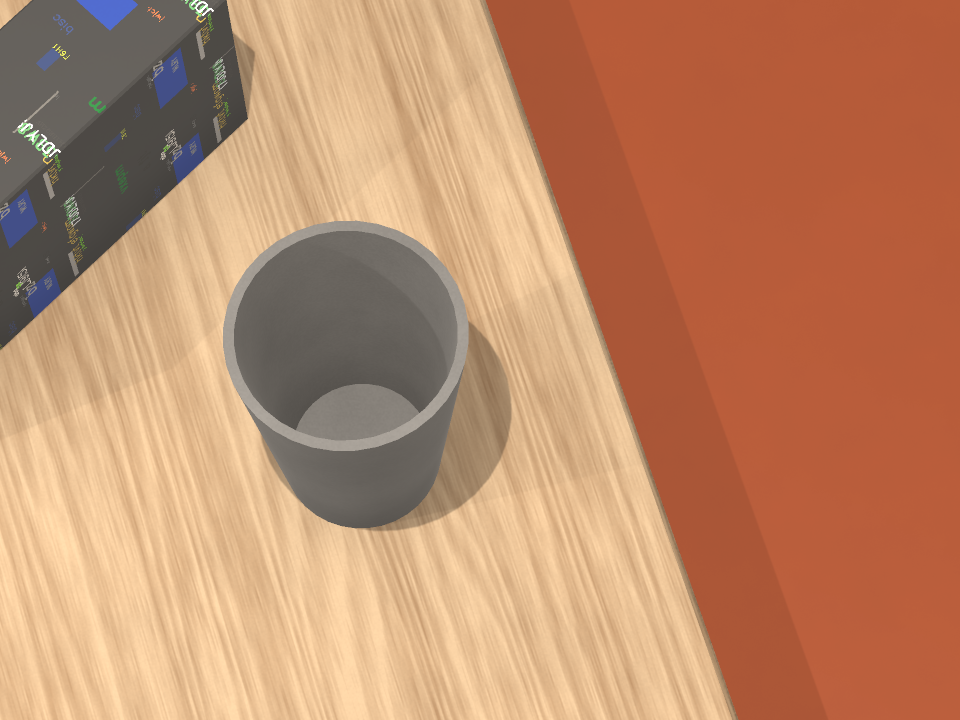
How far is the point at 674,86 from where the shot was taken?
84.94 inches

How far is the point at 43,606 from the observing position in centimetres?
109.4

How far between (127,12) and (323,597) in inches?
7.04

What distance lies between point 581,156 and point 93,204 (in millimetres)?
1062

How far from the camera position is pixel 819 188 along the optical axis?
2134 mm

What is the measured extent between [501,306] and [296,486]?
0.302 feet

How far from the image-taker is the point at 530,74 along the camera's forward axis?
2.161 meters

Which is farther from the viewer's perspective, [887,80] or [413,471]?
[887,80]

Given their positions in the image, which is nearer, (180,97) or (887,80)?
(180,97)

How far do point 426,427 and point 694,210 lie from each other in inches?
44.49

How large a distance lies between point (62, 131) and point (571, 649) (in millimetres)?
209

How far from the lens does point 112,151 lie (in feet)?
3.545

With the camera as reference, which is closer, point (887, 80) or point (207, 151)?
point (207, 151)

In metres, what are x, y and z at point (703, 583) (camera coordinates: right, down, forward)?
(0.122, 0.122, 2.055)

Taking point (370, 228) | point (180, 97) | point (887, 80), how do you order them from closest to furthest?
point (370, 228)
point (180, 97)
point (887, 80)

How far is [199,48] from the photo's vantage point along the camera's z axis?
42.40 inches

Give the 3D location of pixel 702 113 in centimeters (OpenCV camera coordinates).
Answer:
(12.7, -14.1, 215.1)

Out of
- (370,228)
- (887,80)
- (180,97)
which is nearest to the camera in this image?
(370,228)

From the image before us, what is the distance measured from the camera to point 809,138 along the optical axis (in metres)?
2.145

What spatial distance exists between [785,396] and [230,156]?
98.4 cm

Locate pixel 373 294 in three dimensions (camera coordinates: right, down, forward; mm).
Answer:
(-30, -18, 1059)

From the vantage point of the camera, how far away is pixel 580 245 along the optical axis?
2.124m

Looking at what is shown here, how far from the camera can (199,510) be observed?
110.4 centimetres
